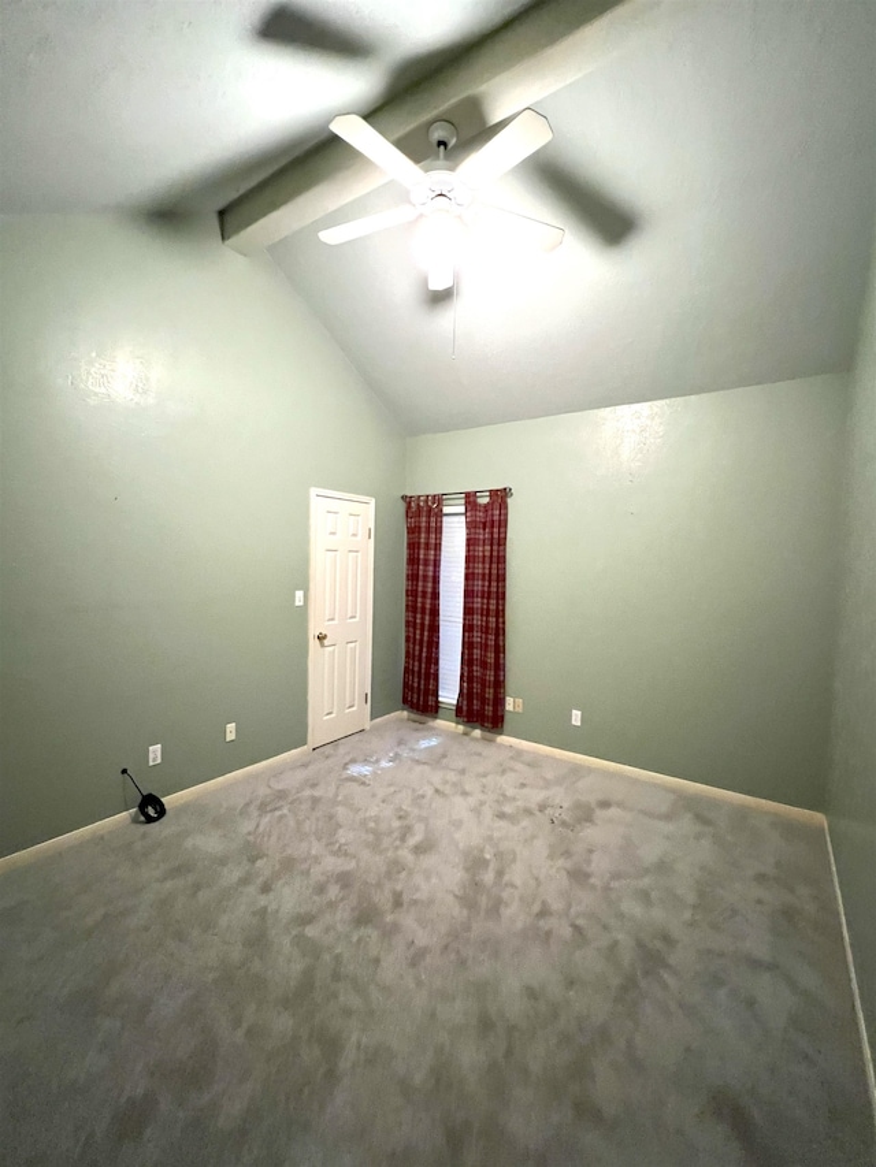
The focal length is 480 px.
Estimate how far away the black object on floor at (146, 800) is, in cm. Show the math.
Edge pixels: (122, 767), (159, 821)
Real size ≈ 35.6 cm
Size in the image = √((159 − 122)² + (821 − 767)²) = 65 px
Distance = focal length × real size / size in the image = 480 × 35.6 / 65 = 262.9 cm
